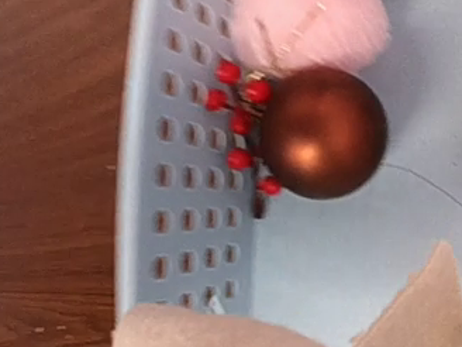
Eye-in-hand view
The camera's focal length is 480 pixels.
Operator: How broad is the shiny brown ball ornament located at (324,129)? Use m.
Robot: 0.043m.
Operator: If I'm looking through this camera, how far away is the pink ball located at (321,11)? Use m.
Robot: 0.158m.
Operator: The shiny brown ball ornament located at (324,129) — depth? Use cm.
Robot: 15.7cm.
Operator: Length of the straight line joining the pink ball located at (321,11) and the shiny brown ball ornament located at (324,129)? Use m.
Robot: 0.042m.
